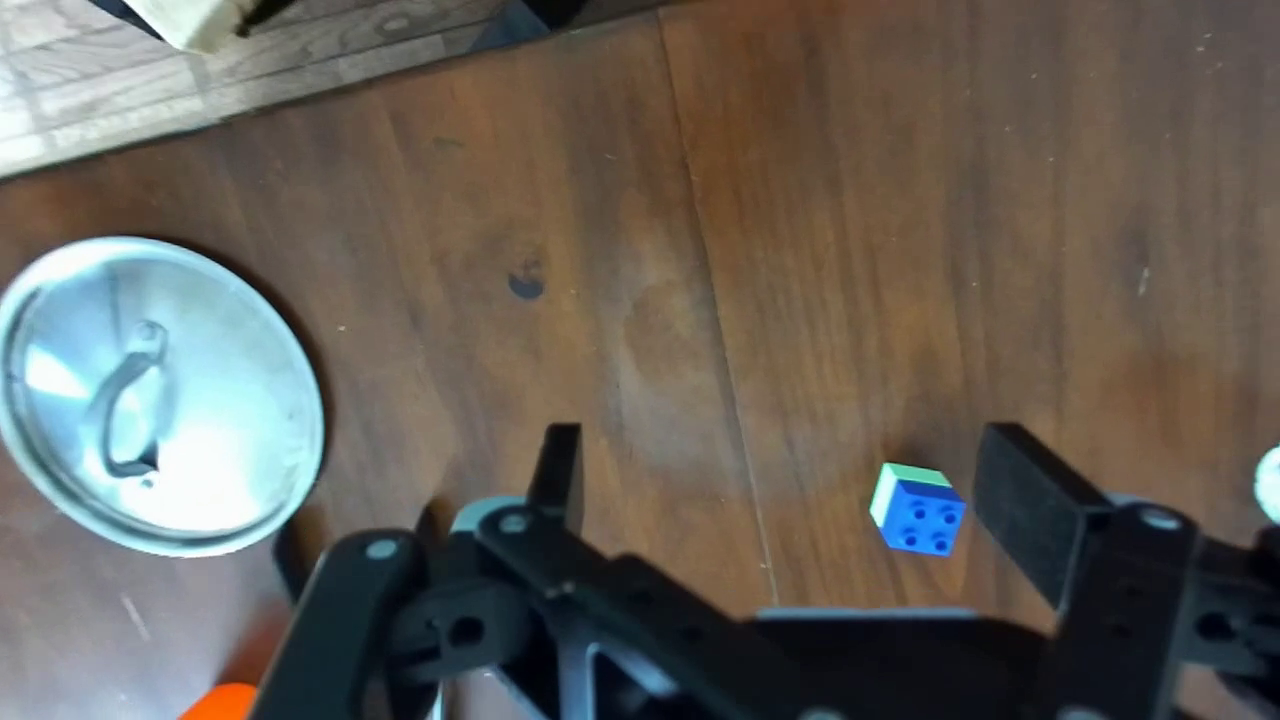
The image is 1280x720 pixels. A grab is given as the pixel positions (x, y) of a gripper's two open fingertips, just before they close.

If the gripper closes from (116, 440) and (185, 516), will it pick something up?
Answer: No

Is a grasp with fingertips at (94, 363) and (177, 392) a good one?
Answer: Yes

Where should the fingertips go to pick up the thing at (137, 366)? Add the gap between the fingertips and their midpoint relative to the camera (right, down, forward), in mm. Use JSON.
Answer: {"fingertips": [[86, 388], [183, 412]], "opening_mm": 54, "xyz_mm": [-281, 20, 406]}

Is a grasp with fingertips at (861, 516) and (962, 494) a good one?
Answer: Yes

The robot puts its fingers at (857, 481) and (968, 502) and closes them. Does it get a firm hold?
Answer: Yes

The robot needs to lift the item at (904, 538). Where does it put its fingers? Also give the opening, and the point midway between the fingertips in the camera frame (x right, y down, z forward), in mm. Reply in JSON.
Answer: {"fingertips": [[848, 479], [969, 524]], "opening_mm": 72, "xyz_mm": [146, 76, 404]}

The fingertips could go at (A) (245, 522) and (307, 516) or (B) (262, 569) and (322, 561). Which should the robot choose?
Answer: B

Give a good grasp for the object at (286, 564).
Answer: [[268, 564], [312, 557]]

